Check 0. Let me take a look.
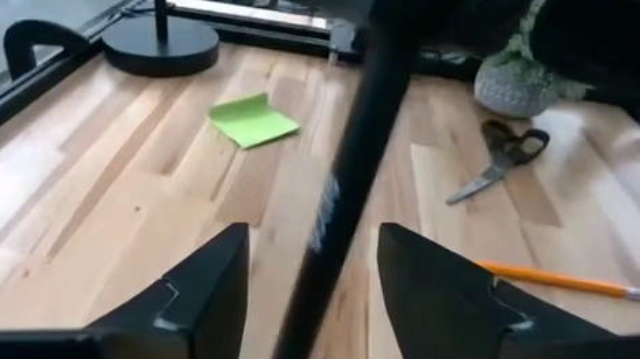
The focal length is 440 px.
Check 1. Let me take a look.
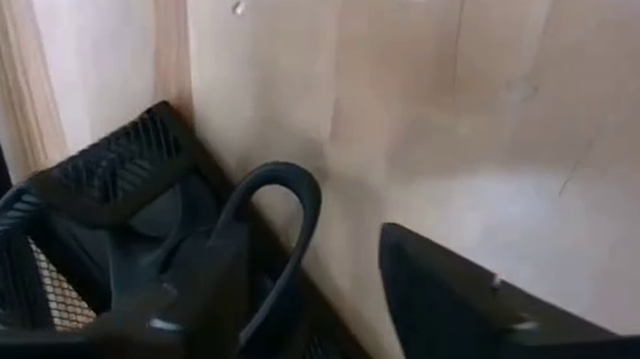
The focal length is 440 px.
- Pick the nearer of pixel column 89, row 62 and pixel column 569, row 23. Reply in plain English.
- That would be pixel column 569, row 23.
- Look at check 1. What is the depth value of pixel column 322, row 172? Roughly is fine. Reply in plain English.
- Approximately 13 cm.
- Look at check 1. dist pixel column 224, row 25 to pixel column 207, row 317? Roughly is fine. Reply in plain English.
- About 9 cm, straight-line.
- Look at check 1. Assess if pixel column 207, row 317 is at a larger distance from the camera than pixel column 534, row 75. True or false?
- false
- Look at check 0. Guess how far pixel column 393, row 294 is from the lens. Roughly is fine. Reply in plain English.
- It's 10 cm away.
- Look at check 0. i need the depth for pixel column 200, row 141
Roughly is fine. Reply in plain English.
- Estimated at 45 cm.
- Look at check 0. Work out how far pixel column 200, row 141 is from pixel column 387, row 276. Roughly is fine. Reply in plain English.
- roughly 38 cm
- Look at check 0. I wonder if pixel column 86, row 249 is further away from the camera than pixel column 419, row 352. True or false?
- true
